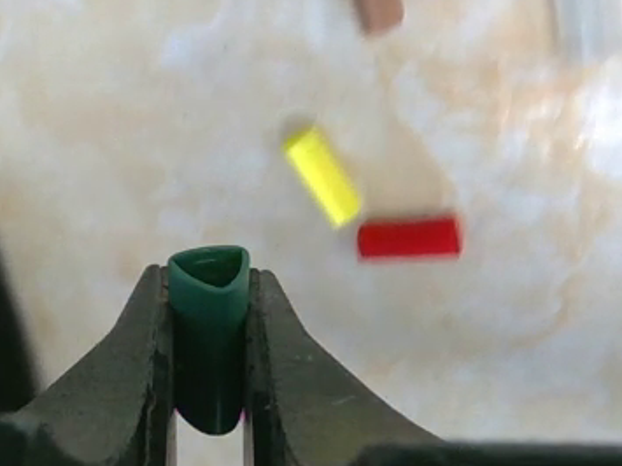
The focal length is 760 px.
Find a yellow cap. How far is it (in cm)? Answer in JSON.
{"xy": [309, 151], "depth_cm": 22.9}
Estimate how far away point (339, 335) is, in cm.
26.9
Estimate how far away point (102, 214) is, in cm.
28.1
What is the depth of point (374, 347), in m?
0.266
